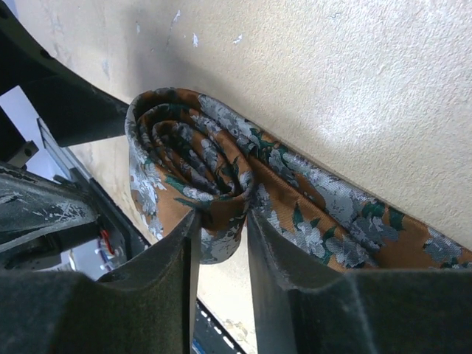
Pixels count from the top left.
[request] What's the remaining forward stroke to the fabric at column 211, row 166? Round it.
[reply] ~3 cm
